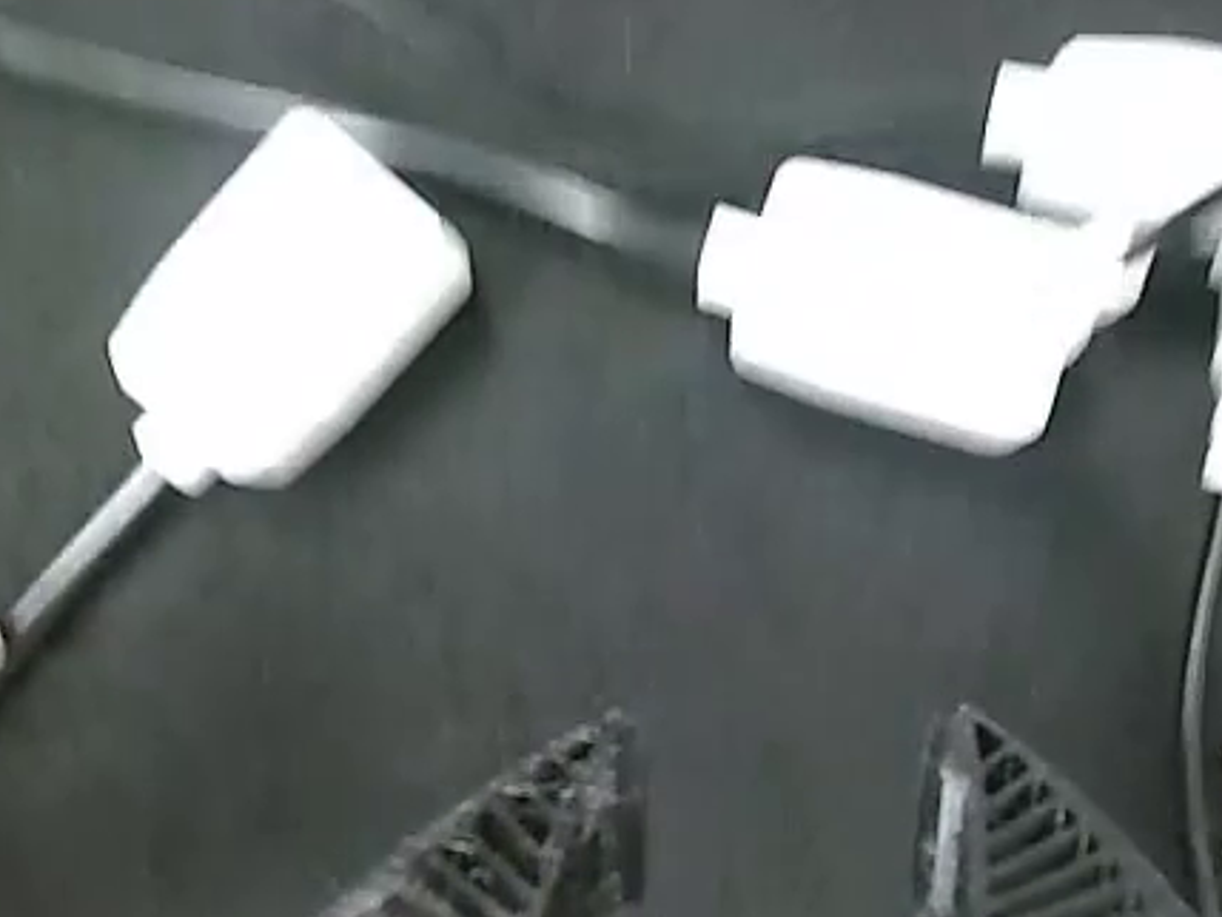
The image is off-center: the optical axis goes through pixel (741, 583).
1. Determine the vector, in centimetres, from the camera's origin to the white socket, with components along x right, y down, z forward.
(-6.6, -4.3, 19.0)
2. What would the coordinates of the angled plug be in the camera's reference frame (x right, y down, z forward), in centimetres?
(6.1, -6.6, 18.5)
